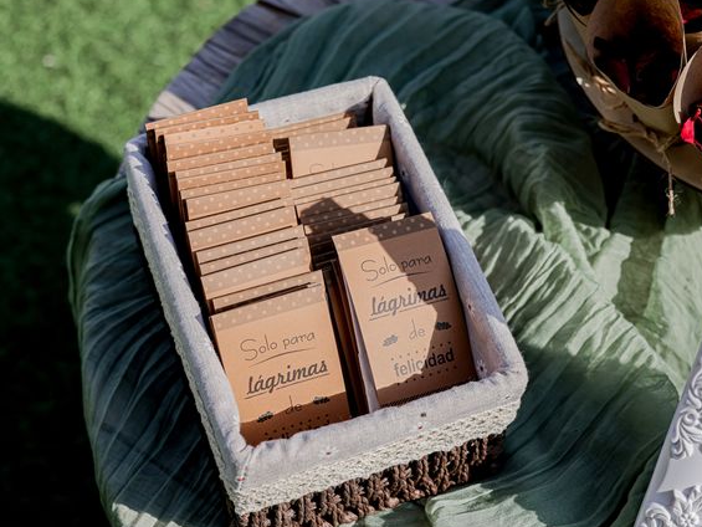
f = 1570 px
- Tell me the width of the white fabric basket liner in the real world.
[A] 7 in
[B] 3 in
- A
- Planning a pinch grasp: is the stack of kraft paper packets narrower than the 8.9 in finger gap?
[A] Yes
[B] No
- A
- Looking at this photo, what's the depth of the rolled paper cone at (636, 26)?
[A] 26 in
[B] 37 in
- B
- Could a parallel gripper set to 1.6 in close around the kraft paper packet at (406, 308)?
[A] Yes
[B] No
- B
- So how far away from us is the stack of kraft paper packets in this picture?
[A] 62 in
[B] 35 in
- B
